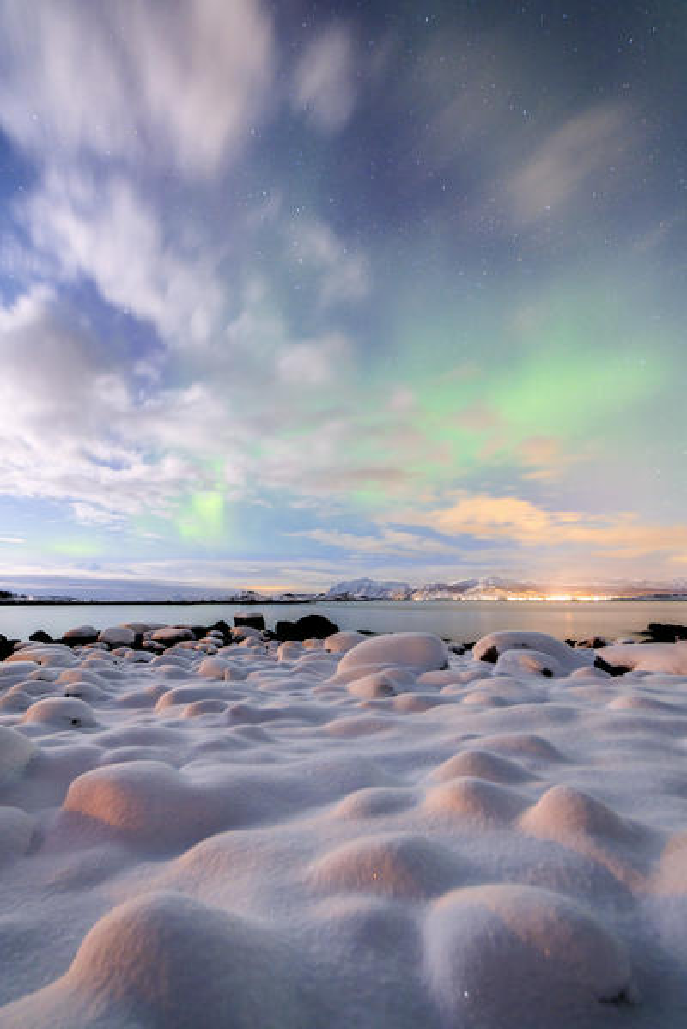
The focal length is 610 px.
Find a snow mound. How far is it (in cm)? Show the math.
Location: (521, 959)
Opposite edges: (425, 943), (629, 974)
Size in the image = √((629 - 425)² + (974 - 943)²) = 206 px
Physical size ≈ 59.4 cm
Distance = focal length · physical size / size in the image = 610 · 59.4 / 206 = 175.9 cm
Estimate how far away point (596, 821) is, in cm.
221.7
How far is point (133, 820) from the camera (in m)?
2.321
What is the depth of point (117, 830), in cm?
230.1
